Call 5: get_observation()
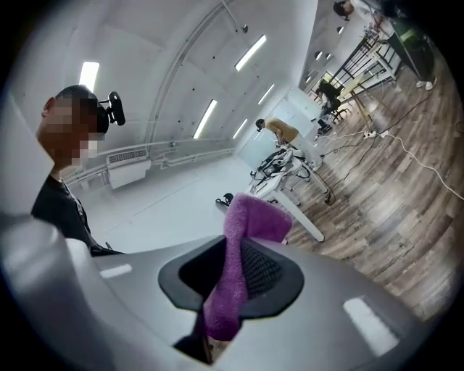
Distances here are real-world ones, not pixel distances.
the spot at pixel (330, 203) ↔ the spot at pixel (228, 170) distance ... 4.1 metres
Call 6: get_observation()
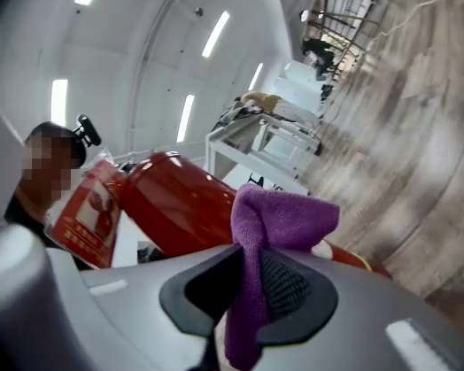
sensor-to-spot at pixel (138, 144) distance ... 3.0 metres
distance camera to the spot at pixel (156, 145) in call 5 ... 2.5 metres
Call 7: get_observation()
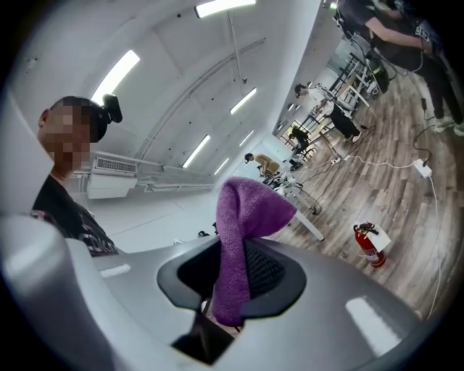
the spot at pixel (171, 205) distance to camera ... 3.0 metres
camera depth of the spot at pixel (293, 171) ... 3.9 metres
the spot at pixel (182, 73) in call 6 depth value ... 2.7 metres
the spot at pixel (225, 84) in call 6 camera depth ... 4.2 metres
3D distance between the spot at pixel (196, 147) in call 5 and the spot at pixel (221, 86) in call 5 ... 2.4 metres
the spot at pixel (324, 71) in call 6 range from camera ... 2.0 metres
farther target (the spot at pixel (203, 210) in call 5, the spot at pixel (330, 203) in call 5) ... The spot at pixel (203, 210) in call 5
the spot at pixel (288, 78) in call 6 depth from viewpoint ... 4.3 metres
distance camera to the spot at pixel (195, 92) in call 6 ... 3.5 metres
